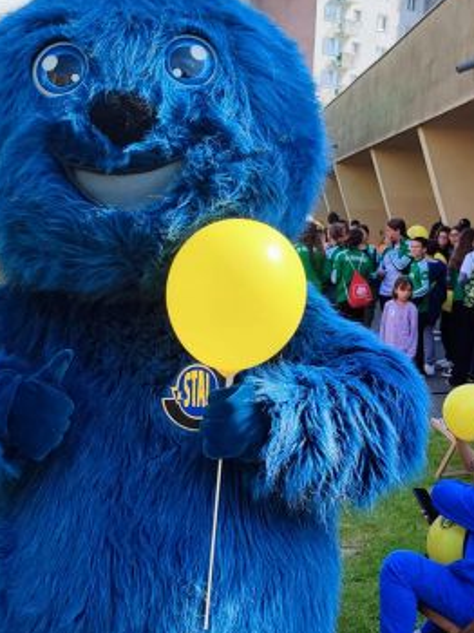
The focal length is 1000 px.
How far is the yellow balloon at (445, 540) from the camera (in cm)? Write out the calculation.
Edges: (439, 516), (439, 563)
True size ≈ 19.8 cm
Apparent size = 563 - 516 = 47 px
Depth = focal length · true size / apparent size = 1000 · 19.8 / 47 = 421.3 cm
